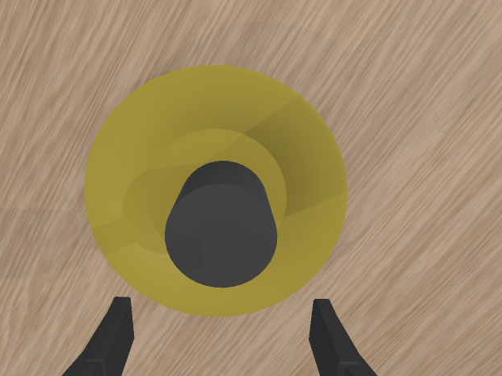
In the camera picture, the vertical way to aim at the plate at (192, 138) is up.
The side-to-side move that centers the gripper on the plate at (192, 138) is 20mm left.
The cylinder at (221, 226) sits 70mm from the gripper's fingertips.
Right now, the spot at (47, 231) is 185mm from the gripper tips.
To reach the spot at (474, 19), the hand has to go right.
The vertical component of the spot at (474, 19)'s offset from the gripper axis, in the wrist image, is 108mm up.
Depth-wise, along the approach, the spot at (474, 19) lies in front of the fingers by 131mm.
